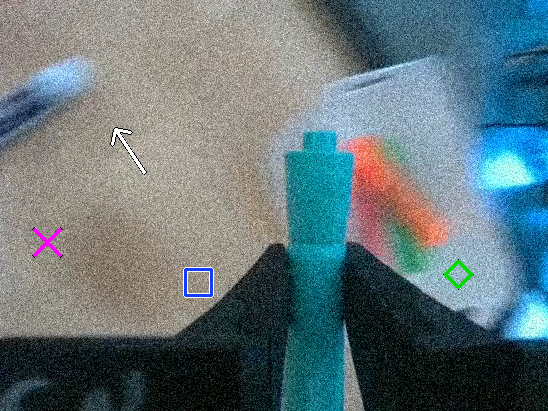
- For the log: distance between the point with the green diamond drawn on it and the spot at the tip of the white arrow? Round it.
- about 11 in
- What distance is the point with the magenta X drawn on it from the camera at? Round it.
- about 8 in
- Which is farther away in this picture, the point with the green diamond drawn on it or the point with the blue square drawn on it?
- the point with the green diamond drawn on it
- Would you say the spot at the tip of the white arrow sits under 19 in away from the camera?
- yep
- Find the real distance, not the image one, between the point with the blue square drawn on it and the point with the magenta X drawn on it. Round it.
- about 3 in
